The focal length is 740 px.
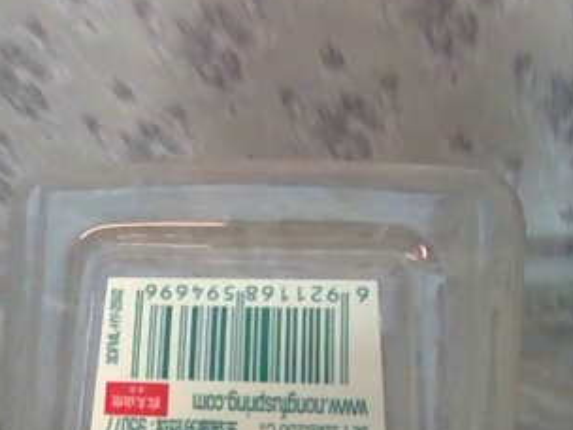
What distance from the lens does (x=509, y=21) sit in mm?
357

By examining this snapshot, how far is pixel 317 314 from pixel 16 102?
38.9 centimetres

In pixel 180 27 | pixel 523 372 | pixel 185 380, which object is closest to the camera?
pixel 185 380

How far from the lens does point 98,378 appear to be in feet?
0.227

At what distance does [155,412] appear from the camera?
0.220 ft

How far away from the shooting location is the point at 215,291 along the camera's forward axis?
72 millimetres

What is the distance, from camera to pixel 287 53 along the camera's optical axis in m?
0.380

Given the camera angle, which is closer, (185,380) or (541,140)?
(185,380)

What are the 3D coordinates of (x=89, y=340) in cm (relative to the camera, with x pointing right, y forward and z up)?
(-2.0, 7.1, -1.2)

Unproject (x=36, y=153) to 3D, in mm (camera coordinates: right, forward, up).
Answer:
(-153, 446, 37)

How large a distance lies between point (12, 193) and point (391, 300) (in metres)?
0.447

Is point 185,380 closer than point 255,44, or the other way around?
point 185,380

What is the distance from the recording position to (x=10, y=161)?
1.490 ft

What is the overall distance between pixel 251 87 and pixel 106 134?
9.5cm

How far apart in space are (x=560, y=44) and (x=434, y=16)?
0.061m

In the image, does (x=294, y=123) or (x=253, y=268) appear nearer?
(x=253, y=268)

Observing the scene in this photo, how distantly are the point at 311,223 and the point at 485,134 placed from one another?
1.140 ft

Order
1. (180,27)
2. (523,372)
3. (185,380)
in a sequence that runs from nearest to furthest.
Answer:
1. (185,380)
2. (180,27)
3. (523,372)

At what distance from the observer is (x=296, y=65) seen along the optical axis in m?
0.385

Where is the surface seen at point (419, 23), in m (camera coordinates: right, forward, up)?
(0.061, 0.361, 0.089)

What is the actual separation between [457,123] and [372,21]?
0.249ft

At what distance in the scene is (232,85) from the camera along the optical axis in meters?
0.397

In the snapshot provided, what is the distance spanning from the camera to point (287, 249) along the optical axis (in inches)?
2.95
